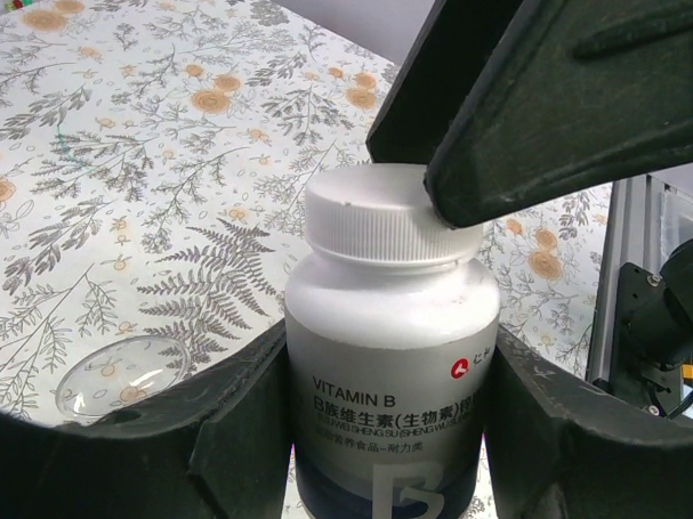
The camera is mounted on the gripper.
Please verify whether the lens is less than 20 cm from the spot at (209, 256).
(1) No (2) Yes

(1) No

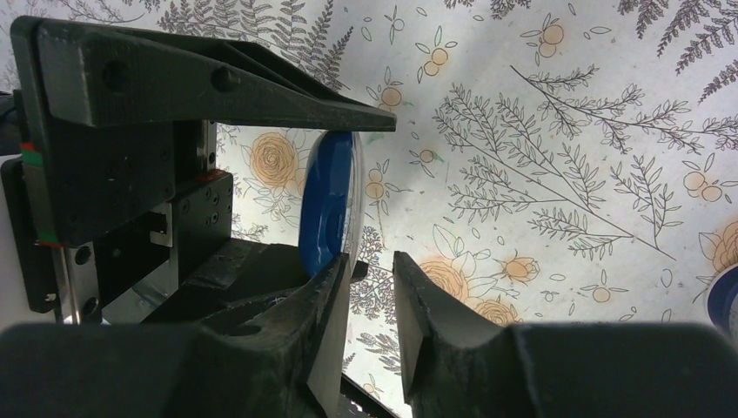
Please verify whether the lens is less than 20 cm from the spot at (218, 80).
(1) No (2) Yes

(2) Yes

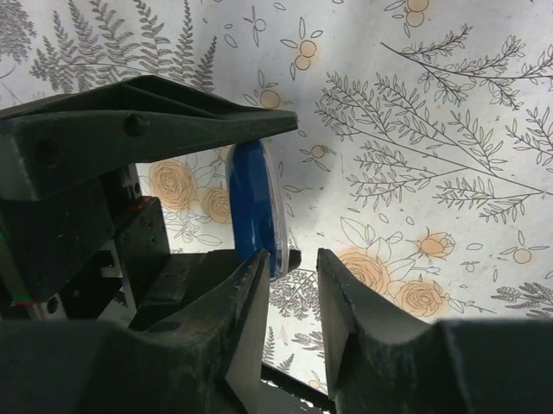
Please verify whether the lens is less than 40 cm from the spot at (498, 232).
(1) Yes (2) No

(1) Yes

